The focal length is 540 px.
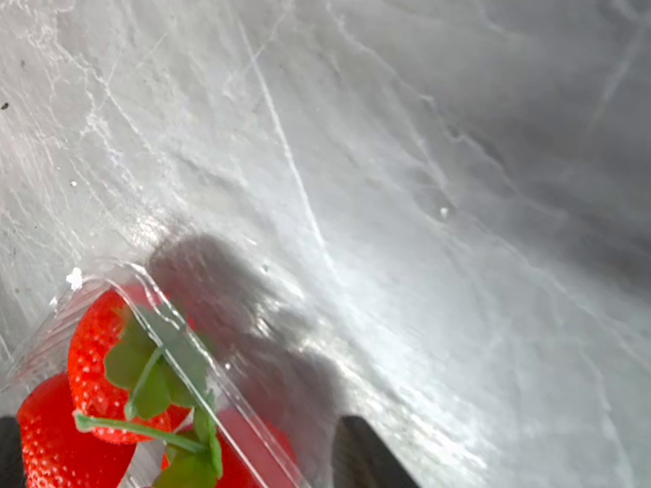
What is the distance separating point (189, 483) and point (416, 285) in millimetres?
78

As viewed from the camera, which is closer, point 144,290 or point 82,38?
point 82,38

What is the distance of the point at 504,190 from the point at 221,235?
7.3 centimetres

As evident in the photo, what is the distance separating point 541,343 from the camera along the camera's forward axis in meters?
0.14

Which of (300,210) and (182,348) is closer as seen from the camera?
(300,210)

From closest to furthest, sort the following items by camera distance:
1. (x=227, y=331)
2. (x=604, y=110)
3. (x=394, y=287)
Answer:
1. (x=604, y=110)
2. (x=394, y=287)
3. (x=227, y=331)

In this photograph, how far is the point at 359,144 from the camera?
0.14 m

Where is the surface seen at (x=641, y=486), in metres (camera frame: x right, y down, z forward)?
(0.061, 0.044, 0.143)

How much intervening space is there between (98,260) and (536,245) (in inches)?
5.09

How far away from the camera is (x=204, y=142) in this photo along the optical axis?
0.491ft

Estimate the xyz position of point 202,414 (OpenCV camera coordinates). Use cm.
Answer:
(-3.7, 4.5, 16.2)

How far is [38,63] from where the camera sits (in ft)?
0.53

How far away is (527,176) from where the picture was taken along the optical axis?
0.13 m

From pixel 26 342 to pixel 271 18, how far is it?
0.521ft

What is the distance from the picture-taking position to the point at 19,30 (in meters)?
0.16

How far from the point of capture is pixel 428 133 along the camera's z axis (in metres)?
0.13

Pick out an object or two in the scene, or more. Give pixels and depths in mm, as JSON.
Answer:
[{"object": "open container", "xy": [41, 344], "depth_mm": 201}]

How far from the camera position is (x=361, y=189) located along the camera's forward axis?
0.14m
